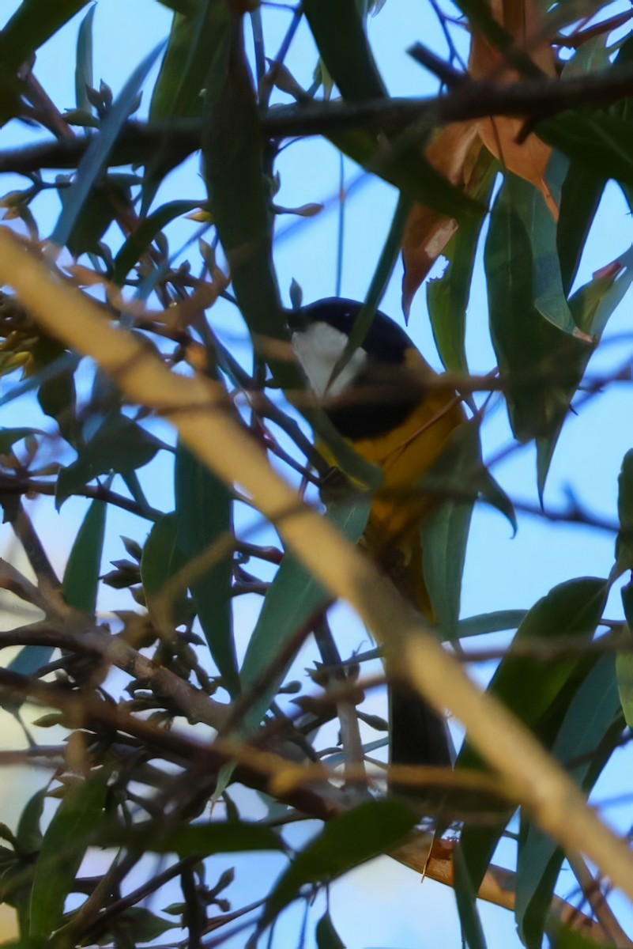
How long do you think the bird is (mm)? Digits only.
174
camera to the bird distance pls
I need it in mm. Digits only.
611
